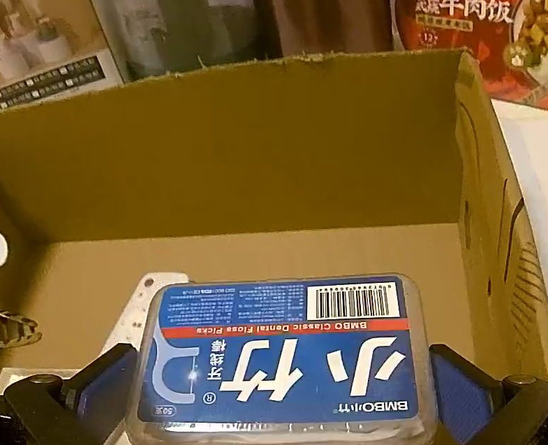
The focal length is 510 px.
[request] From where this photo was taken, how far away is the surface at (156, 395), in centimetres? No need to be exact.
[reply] ~12 centimetres
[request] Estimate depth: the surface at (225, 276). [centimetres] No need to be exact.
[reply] ~33 centimetres
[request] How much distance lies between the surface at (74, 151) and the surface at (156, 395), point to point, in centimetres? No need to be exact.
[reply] ~23 centimetres
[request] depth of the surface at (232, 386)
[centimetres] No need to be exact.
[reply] ~12 centimetres
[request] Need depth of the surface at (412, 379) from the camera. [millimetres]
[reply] ~114 millimetres
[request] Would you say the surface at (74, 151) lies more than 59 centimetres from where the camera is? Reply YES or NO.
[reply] NO
